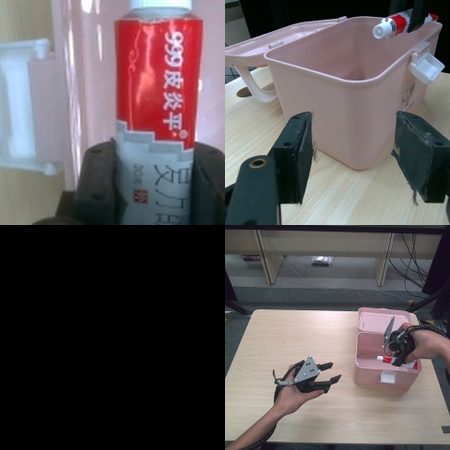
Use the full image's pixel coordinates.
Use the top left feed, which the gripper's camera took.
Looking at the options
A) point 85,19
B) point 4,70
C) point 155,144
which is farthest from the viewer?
point 85,19

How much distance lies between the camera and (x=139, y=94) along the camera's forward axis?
0.229ft

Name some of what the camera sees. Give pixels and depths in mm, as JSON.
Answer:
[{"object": "latch", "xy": [19, 104], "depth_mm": 135}]

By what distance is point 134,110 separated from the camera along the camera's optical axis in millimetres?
71

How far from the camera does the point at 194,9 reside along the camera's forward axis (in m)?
0.235

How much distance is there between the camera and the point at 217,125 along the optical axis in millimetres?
248

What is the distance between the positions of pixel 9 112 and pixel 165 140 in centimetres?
8.4

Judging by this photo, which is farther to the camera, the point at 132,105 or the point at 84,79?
the point at 84,79

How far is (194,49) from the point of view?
2.71 inches

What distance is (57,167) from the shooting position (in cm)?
11.6

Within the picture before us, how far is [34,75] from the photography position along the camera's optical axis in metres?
0.111

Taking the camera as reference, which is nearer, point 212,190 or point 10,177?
point 212,190

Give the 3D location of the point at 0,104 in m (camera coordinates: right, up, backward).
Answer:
(-0.042, 0.003, -0.138)

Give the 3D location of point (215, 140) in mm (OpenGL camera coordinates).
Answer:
(72, -20, -249)

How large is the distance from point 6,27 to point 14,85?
0.366 feet

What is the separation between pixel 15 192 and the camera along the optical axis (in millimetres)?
248
